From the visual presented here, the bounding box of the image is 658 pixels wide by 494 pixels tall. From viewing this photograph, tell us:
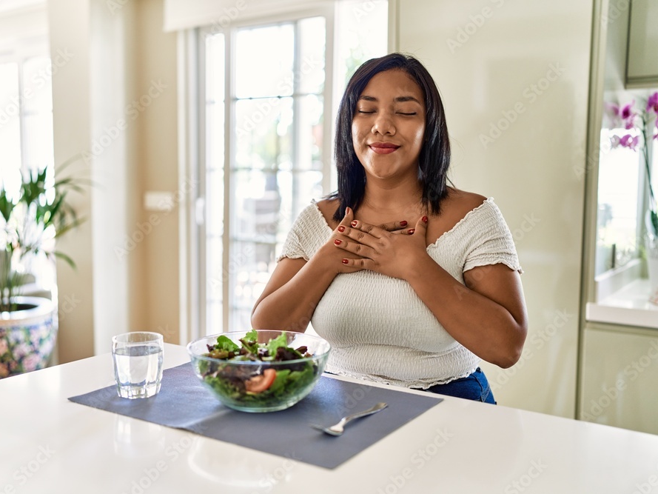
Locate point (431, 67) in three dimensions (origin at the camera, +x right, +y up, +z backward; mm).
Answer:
(356, 621, -2174)

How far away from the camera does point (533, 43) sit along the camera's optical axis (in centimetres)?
198

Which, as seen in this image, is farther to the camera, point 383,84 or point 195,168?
point 195,168

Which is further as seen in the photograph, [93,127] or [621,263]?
[93,127]

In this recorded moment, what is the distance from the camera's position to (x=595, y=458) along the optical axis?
87cm

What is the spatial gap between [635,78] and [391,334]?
1.26 metres

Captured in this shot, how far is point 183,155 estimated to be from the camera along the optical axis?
345cm

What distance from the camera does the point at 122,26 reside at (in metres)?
3.46

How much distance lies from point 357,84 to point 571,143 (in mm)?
755

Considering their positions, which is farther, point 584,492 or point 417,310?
point 417,310

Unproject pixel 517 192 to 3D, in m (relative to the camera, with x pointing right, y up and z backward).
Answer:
(0.61, 0.18, -2.04)

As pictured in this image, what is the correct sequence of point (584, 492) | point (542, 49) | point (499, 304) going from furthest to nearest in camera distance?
point (542, 49) > point (499, 304) > point (584, 492)

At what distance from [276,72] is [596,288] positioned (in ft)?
6.22

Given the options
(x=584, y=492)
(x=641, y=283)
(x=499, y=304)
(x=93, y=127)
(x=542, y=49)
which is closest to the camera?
(x=584, y=492)

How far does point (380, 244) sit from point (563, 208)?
79cm

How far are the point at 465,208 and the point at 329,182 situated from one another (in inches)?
55.5

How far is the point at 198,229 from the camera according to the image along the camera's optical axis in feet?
11.5

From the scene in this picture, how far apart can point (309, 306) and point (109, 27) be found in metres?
2.58

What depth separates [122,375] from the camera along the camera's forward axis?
42.3 inches

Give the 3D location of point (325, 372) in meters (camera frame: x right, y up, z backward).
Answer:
(-0.01, -0.26, -1.30)

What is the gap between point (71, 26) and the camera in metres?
3.35

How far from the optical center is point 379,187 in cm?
163

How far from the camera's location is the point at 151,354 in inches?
42.3
